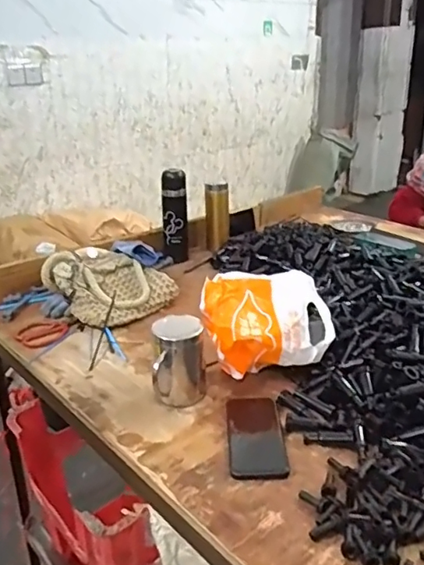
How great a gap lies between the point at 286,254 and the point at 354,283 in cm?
22.8

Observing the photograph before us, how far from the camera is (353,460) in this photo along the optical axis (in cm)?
69.8

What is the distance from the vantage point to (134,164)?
2.877 m

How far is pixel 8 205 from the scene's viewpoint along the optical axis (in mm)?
2539

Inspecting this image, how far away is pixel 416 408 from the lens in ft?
2.377

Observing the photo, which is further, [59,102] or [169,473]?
[59,102]

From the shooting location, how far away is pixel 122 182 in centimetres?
287.9

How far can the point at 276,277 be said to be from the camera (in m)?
0.888

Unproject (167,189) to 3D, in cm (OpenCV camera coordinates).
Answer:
(-10.5, -22.0, 126.3)

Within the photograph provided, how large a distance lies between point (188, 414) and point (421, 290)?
1.722 feet

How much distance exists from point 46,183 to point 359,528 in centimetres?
238.6

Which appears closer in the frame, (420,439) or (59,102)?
(420,439)

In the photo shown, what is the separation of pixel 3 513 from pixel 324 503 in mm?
1167

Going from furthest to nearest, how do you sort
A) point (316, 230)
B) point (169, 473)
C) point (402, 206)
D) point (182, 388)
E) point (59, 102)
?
point (59, 102), point (402, 206), point (316, 230), point (182, 388), point (169, 473)

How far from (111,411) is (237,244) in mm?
646

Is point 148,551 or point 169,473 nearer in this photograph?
point 169,473

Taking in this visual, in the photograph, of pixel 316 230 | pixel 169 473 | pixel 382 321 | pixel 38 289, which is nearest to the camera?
pixel 169 473

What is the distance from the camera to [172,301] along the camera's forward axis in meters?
1.117

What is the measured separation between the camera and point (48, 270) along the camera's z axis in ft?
3.527

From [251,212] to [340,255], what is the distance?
45.6cm

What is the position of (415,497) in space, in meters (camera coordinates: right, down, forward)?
(0.234, 0.248, 0.632)

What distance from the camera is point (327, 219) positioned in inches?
62.71

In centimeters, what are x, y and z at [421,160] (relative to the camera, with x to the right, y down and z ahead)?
(68.3, -39.8, 174.9)
